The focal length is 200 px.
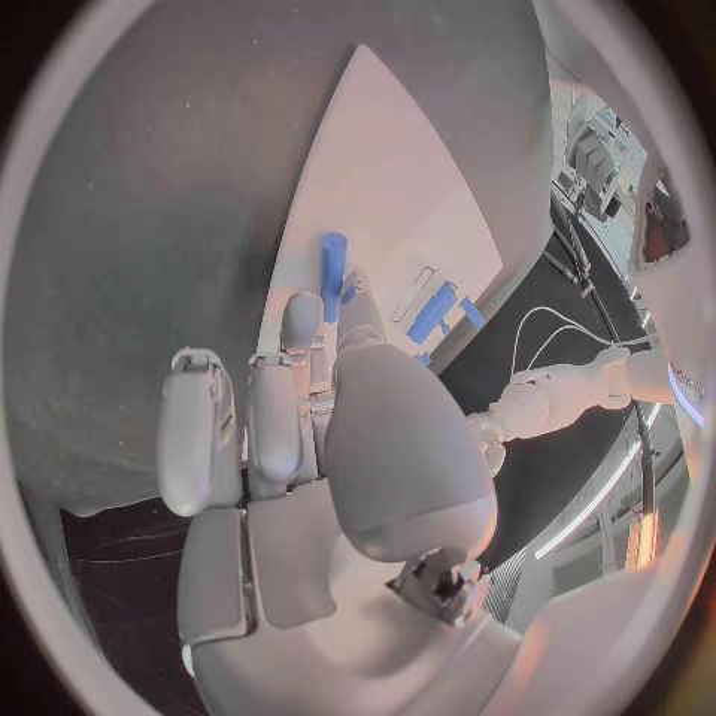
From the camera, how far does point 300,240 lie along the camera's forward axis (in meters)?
0.10

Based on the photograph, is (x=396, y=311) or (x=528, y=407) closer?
(x=396, y=311)

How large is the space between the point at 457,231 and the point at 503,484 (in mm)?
1060

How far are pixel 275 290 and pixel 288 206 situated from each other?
1.58 inches

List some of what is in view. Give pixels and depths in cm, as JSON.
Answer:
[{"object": "small blue peg", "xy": [333, 272], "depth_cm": 11.1}]

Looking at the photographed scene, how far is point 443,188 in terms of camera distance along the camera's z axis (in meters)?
0.12

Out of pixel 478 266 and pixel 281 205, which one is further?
pixel 478 266

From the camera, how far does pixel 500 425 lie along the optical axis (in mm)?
333

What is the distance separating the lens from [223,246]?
0.264 ft

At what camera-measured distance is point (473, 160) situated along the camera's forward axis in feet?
0.36

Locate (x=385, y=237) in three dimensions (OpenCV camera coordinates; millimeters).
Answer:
(23, -64, 126)

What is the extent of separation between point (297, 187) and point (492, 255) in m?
0.30

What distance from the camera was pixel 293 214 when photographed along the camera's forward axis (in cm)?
8.6

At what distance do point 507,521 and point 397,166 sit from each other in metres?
1.24

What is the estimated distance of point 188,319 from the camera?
0.306 ft

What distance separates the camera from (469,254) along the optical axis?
20.0 cm

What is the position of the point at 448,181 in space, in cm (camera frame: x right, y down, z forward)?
(6.9, -10.1, 11.3)

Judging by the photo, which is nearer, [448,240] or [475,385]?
[448,240]
